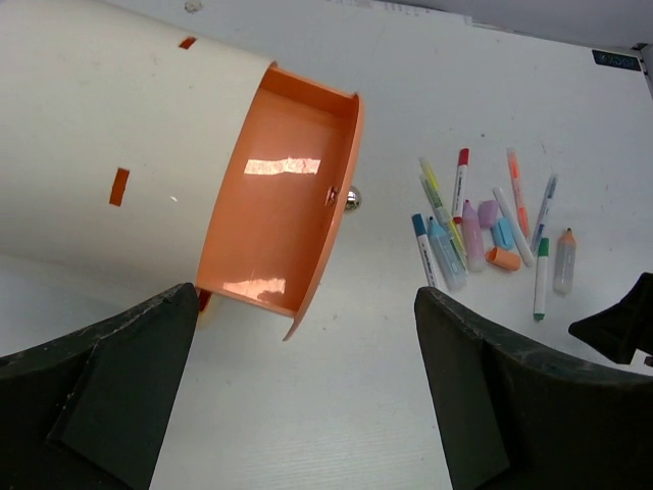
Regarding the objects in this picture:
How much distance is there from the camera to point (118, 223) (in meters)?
0.237

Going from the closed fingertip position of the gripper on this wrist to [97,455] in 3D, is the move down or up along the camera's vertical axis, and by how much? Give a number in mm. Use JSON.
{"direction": "down", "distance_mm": 29}

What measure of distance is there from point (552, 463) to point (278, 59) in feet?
1.973

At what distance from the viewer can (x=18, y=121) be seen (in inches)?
8.85

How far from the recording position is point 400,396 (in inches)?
18.83

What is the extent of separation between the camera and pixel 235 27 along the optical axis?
573 mm

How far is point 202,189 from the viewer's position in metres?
0.236

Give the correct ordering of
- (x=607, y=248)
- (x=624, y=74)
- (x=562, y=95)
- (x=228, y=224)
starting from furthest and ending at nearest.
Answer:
(x=624, y=74) → (x=562, y=95) → (x=607, y=248) → (x=228, y=224)

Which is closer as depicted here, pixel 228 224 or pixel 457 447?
pixel 457 447

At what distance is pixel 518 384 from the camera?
7.1 cm

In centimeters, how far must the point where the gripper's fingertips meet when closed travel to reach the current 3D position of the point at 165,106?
16.3

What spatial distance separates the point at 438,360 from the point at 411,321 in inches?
15.76

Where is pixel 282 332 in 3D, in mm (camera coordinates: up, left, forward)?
(-97, 43, 468)

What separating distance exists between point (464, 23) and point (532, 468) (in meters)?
0.779

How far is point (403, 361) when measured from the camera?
1.612 feet

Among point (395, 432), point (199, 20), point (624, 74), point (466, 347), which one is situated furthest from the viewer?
point (624, 74)

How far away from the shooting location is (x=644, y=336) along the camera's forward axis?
41.5 cm

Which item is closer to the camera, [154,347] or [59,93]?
[154,347]

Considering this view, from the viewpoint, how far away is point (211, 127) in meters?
0.243

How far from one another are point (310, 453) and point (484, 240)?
363 millimetres

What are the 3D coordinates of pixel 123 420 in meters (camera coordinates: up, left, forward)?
(-0.042, 0.048, 0.098)

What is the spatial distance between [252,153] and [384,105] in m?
0.339

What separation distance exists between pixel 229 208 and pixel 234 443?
26.6 centimetres

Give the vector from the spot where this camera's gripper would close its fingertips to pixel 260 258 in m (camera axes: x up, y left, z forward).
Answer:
(0.009, 0.038, 0.150)

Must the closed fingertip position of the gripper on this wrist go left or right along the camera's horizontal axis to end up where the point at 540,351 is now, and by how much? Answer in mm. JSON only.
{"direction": "right", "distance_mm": 52}

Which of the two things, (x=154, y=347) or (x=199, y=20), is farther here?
(x=199, y=20)

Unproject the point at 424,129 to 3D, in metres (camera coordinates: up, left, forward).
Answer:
(0.179, -0.159, 0.599)
